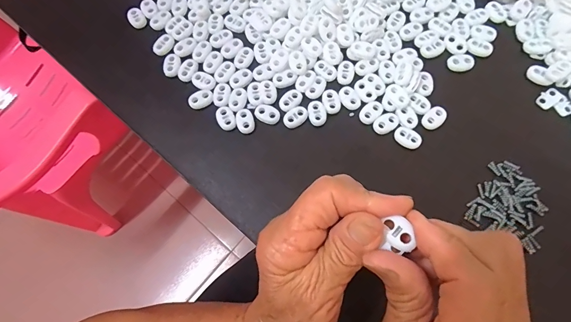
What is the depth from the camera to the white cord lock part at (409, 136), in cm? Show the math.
Opposite edges: (394, 131), (421, 144)
Real span across the view ≈ 2.5 cm
Apparent span = sqrt((421 - 394)^2 + (144 - 131)^2) = 30 px
Focal length ≈ 350 px
Distance from the camera = focal length * real span / apparent span = 350 * 2.5 / 30 = 29.2 cm
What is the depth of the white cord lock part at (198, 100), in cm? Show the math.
Opposite edges: (187, 99), (212, 99)
Real span across the view ≈ 2.2 cm
Apparent span = 212 - 187 = 25 px
Distance from the camera = focal length * real span / apparent span = 350 * 2.2 / 25 = 30.8 cm
